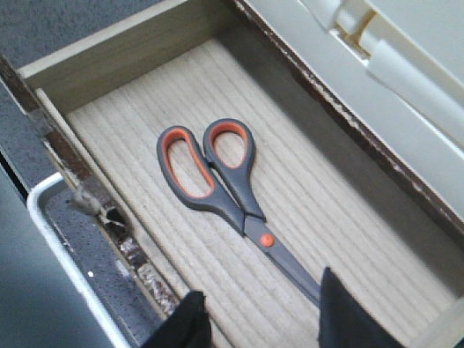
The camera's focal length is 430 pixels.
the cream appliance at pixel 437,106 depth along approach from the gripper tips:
13.0cm
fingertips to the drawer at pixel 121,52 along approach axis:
26.0cm
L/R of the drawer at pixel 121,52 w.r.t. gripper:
left
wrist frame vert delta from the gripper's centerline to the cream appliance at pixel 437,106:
3.8cm up
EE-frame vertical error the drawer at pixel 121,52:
6.0cm up
